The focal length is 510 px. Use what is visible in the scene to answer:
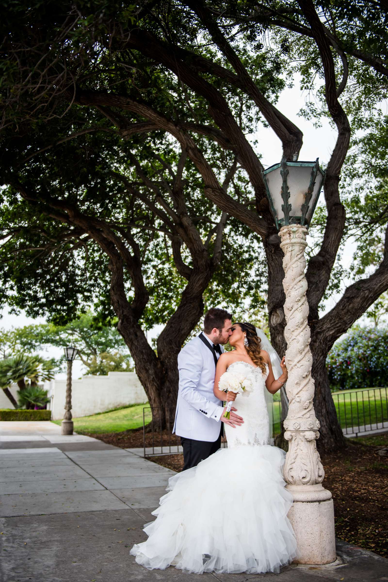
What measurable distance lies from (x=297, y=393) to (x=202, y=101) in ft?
32.1

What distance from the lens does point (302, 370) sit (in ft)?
16.3

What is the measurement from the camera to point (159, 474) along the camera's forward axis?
957 cm

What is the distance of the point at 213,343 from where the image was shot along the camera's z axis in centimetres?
538

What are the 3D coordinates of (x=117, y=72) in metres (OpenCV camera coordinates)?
(-1.53, -4.37, 10.17)

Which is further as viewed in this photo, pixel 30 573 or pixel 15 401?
pixel 15 401

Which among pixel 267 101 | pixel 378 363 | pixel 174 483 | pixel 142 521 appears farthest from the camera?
pixel 378 363

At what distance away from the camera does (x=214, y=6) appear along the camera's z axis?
10.0 metres

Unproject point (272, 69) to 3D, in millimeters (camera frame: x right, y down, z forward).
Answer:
(1819, -5130, 11789)

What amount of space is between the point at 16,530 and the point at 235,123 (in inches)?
311

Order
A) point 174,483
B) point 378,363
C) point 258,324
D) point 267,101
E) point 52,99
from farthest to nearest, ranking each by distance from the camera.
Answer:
point 258,324
point 378,363
point 267,101
point 52,99
point 174,483

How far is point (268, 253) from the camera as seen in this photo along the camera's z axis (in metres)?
9.97

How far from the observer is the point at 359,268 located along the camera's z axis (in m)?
16.4

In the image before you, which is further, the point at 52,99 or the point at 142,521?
the point at 52,99

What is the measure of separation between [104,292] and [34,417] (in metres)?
18.7

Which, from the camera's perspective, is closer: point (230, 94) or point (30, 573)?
point (30, 573)

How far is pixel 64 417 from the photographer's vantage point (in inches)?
768

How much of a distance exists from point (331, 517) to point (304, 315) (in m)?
1.90

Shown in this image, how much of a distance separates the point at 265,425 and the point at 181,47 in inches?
326

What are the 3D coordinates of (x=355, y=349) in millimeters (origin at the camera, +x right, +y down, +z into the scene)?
(7616, 2775, 24000)

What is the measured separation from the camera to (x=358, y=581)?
4.11m

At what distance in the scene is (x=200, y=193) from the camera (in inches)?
645

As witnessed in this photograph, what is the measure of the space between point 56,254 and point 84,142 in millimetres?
5233
